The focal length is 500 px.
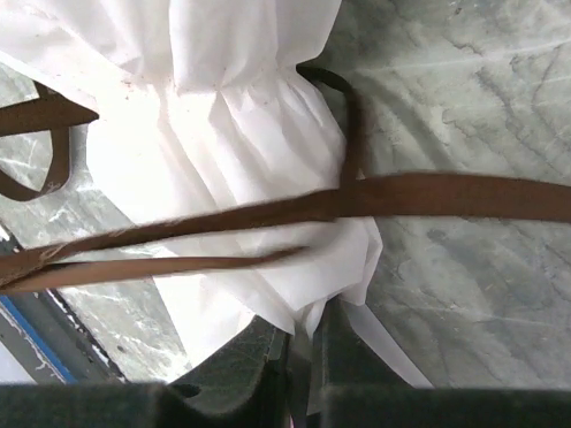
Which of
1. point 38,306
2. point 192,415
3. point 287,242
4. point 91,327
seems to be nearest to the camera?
point 192,415

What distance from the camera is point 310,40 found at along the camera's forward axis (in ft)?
0.30

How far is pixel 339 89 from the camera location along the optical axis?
11.5 cm

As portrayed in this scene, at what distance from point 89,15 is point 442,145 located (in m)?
0.07

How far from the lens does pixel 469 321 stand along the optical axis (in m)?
0.12

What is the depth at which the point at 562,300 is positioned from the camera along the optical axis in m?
0.11

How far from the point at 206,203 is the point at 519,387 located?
94 millimetres

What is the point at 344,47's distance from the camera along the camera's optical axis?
0.11 meters

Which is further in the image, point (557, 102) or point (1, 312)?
point (1, 312)

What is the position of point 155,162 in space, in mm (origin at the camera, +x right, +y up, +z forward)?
(-26, 10, 103)

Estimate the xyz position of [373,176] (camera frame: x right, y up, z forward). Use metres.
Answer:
(0.021, 0.009, 0.118)

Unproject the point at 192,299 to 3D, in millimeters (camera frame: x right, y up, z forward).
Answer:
(-24, -23, 135)

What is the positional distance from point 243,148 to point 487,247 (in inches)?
2.36

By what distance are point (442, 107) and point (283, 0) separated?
4.1cm

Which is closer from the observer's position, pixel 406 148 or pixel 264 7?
pixel 264 7

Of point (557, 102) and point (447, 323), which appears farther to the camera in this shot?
point (447, 323)

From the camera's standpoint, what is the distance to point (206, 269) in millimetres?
116

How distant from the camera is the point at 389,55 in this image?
0.344 ft

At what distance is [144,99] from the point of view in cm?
9.9

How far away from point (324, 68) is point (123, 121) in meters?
0.04

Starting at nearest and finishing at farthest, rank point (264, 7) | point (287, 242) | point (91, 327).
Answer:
point (264, 7)
point (287, 242)
point (91, 327)

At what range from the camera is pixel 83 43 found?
0.292 feet

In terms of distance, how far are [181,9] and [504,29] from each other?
0.06 m
